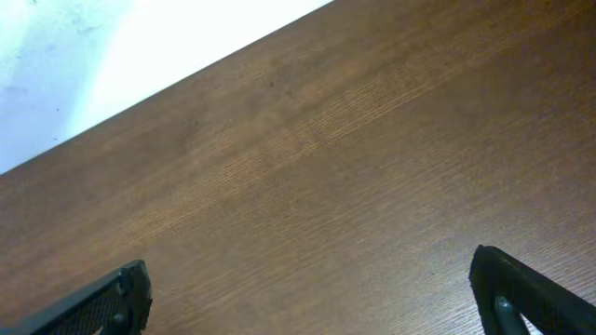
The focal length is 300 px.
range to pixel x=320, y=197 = 12.5 in
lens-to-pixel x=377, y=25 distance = 13.5 in
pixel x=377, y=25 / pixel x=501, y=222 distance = 9.8 in
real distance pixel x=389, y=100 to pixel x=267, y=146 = 5.6 in
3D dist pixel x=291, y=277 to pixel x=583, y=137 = 13.1 in
